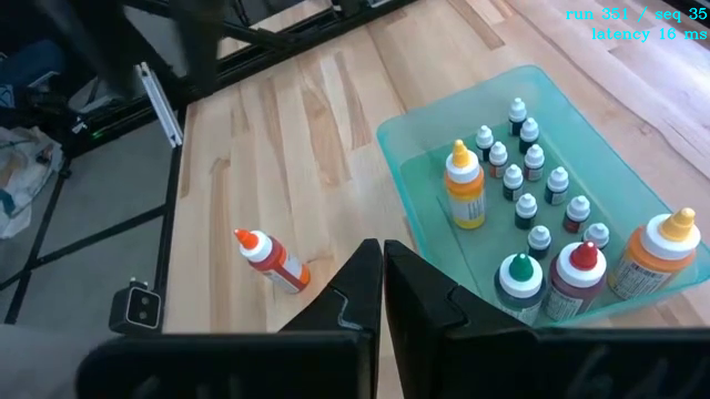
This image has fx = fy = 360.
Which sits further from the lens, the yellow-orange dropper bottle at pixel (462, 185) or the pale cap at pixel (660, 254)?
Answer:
yellow-orange dropper bottle
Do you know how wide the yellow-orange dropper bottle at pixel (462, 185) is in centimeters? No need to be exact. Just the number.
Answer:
3
